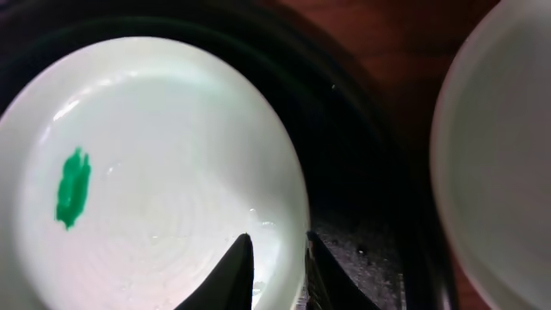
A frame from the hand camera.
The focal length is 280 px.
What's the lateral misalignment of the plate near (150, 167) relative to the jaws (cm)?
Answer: 6.6 centimeters left
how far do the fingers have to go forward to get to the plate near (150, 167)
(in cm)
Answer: approx. 6.0 centimeters
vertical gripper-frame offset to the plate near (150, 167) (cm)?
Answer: 0.3 centimeters up
